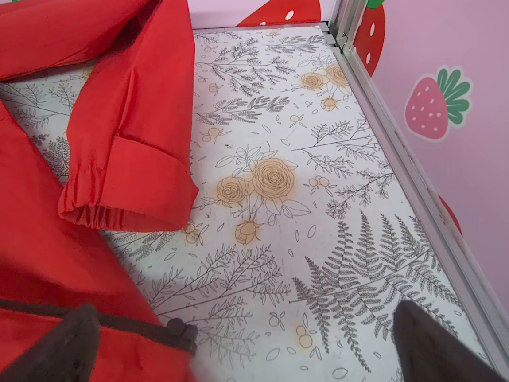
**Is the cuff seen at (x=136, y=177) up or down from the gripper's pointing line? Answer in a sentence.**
Move the gripper down.

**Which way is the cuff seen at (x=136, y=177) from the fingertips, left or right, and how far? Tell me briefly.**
Maybe 7.8 centimeters left.

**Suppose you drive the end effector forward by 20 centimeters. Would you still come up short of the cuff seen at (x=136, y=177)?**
no

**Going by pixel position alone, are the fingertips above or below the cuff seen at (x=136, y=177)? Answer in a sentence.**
In the image, the fingertips are below the cuff seen at (x=136, y=177).

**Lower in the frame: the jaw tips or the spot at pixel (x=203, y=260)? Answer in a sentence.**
The jaw tips are lower in the frame.

